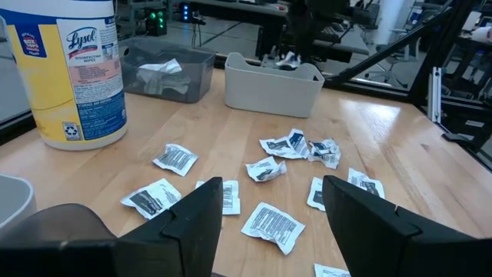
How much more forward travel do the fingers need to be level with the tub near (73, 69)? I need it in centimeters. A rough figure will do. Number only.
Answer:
18
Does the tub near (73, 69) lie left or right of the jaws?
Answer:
left
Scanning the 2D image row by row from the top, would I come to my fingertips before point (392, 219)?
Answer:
yes
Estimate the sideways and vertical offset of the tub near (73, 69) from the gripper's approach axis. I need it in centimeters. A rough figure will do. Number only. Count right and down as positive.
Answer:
[-20, -4]
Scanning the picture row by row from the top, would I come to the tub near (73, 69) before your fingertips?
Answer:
yes
